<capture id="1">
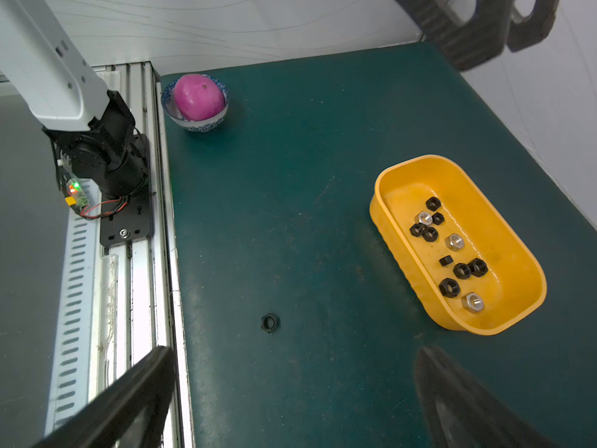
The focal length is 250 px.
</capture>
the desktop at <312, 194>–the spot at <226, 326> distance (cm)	24.7
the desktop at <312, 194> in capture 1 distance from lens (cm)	45.6
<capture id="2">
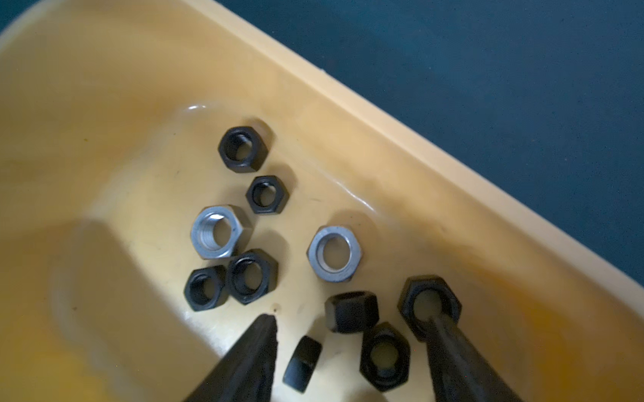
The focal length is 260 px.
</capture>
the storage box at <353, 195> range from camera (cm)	13.3
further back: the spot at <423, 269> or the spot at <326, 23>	spot at <326, 23>
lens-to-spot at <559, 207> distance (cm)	11.8
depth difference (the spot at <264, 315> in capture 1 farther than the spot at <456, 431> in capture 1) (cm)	26.6
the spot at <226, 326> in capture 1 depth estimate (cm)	34.2
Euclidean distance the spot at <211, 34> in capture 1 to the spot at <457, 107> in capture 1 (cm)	59.7
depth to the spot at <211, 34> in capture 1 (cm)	52.5
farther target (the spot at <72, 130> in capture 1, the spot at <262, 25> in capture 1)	spot at <262, 25> in capture 1
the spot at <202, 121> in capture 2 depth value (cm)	15.1
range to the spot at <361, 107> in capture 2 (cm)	7.4
